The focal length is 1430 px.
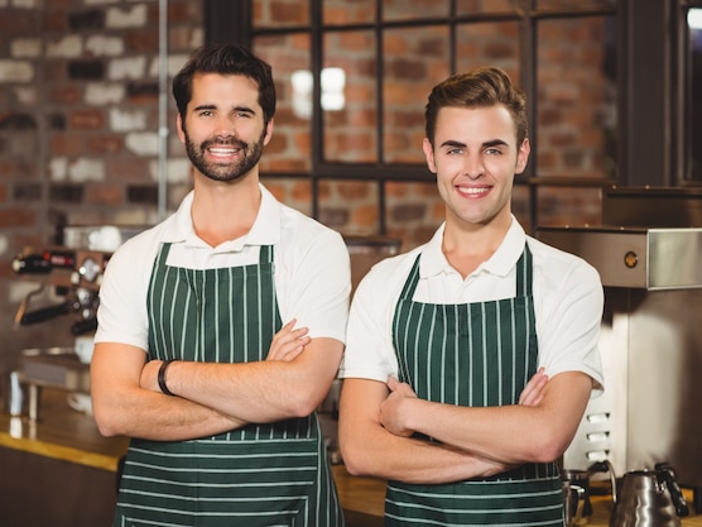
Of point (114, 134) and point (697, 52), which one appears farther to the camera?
point (114, 134)

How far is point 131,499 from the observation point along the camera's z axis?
283 cm

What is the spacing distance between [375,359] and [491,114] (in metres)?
0.48

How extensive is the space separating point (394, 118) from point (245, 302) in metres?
1.62

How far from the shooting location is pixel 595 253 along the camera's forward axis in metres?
2.86

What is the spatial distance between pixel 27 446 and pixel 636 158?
174cm

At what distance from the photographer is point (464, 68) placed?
4.08 metres

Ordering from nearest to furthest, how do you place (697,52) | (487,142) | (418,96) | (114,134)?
(487,142) → (697,52) → (418,96) → (114,134)

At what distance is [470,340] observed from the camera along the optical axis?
252 cm

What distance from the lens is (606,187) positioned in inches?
125

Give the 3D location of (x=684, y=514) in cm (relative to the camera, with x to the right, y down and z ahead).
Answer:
(65, 49, 280)

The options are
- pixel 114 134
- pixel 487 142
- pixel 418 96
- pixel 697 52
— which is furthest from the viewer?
pixel 114 134

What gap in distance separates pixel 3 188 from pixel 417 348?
2964 mm

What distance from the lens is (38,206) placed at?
5.24 m

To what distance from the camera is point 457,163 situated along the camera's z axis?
8.13 feet

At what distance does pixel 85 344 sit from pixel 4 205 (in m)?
1.41

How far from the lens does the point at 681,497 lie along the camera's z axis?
2.78 metres

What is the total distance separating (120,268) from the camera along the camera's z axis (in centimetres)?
286

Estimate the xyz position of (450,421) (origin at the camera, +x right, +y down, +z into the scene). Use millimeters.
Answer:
(168, 267, 2419)

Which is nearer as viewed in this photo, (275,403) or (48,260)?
(275,403)

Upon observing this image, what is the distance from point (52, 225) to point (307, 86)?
125 cm

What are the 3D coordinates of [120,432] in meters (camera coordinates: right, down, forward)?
(-0.45, 0.33, 2.77)

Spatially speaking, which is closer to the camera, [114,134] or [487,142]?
[487,142]
